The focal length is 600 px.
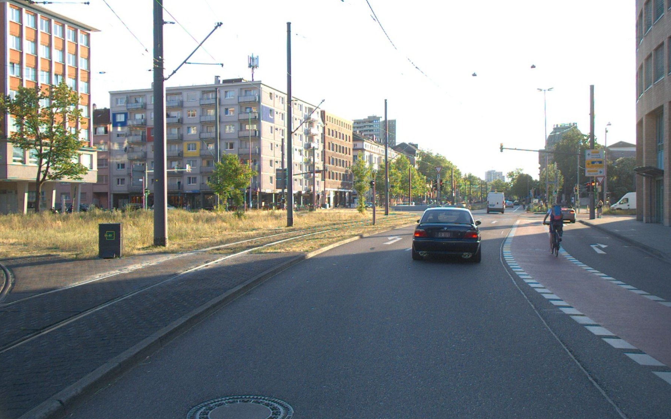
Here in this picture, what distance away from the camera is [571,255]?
1913 centimetres

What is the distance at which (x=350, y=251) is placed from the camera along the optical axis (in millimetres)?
18962

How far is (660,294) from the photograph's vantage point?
10.7 meters

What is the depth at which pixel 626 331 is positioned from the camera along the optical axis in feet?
24.2

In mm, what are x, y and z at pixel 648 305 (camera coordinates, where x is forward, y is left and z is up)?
(9518, -5008, -1463)

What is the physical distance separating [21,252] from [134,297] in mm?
12167

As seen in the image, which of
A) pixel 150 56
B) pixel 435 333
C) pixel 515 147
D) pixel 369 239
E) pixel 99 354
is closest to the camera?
pixel 99 354

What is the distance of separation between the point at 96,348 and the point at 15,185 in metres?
76.3

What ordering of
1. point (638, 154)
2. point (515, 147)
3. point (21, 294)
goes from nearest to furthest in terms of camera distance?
point (21, 294) → point (638, 154) → point (515, 147)

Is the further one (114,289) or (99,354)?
(114,289)

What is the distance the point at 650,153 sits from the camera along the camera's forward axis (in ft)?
128

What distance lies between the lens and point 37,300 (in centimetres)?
975

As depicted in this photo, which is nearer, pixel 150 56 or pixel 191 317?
pixel 191 317

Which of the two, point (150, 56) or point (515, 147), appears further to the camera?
point (515, 147)

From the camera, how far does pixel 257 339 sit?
6862 mm

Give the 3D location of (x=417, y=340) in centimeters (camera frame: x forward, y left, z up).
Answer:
(686, -94, -143)

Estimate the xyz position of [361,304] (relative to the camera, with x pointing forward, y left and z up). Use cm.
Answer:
(924, -40, -138)

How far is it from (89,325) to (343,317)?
3219 mm

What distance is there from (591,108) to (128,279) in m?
50.8

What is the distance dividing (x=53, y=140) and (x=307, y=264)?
54461 mm

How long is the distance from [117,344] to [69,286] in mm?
5807

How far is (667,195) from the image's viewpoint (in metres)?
34.2

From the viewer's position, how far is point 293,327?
25.0 feet
